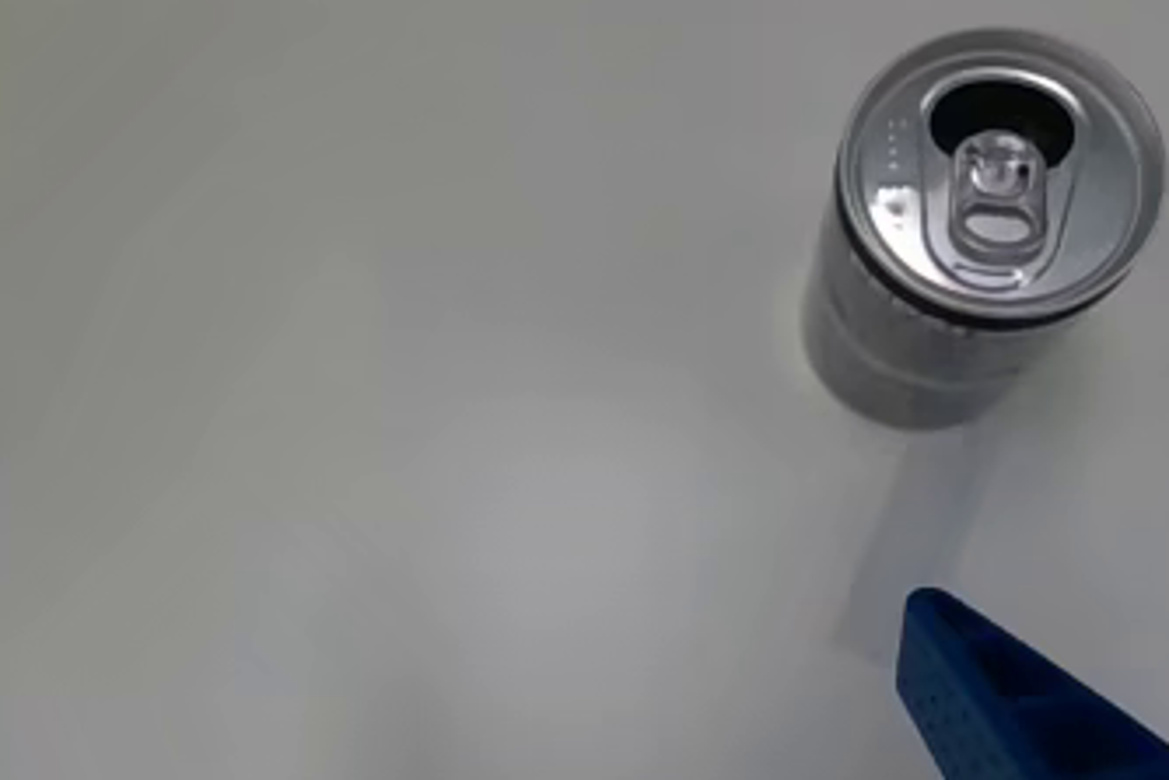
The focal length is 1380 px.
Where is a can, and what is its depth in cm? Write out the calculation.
Position in the image: (964, 215)
Opposite edges: (831, 196), (1123, 268)
Size in the image = √((1123 - 831)² + (268 - 196)²) = 301 px
True size ≈ 4.8 cm
Distance from the camera = focal length × true size / size in the image = 1380 × 4.8 / 301 = 22.0 cm
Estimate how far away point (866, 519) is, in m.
0.32
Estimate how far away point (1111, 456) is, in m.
0.31
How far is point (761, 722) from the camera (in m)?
0.31
